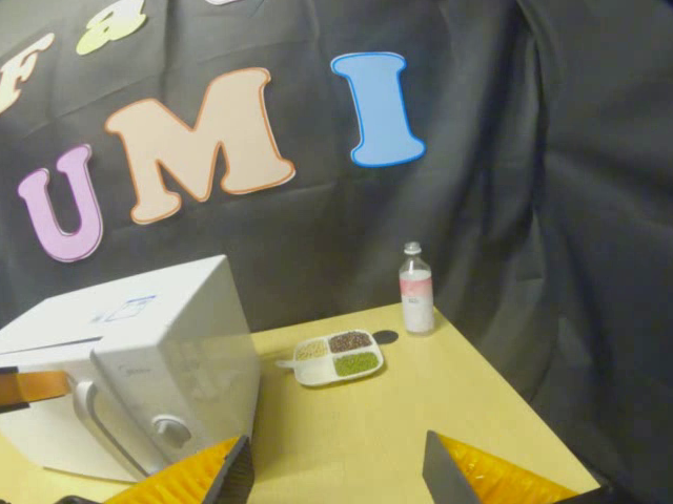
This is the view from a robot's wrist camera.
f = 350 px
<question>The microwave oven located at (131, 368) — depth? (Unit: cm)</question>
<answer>25.7 cm</answer>
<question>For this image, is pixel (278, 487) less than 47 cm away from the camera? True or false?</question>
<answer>true</answer>
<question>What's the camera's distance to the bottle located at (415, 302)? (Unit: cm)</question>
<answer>59.8 cm</answer>
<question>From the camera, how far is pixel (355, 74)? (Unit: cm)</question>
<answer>62.5 cm</answer>
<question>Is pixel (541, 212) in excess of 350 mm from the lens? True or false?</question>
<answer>true</answer>
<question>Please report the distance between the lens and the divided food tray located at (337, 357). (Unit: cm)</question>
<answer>58.1 cm</answer>
